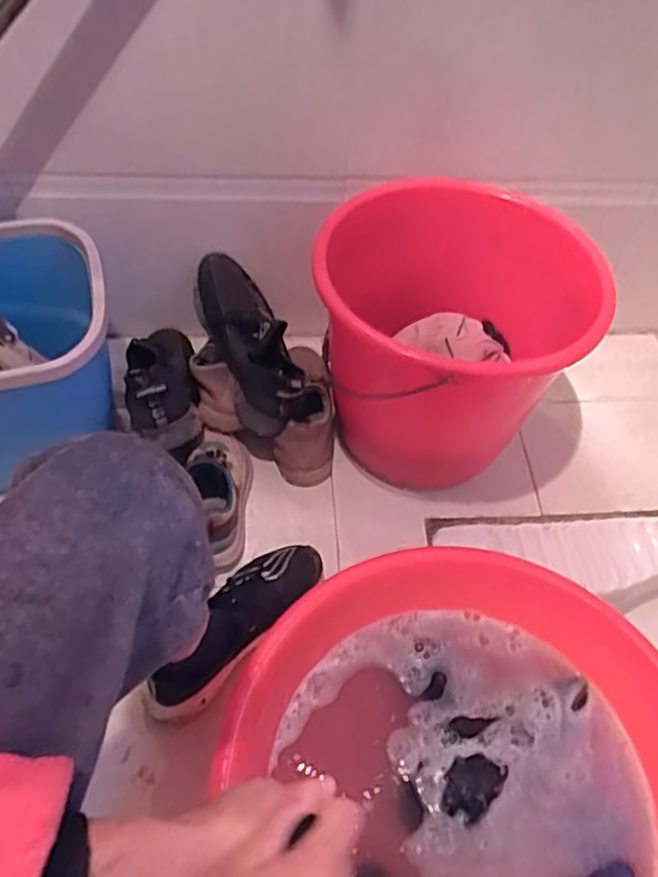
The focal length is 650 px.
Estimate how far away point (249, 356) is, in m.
0.877
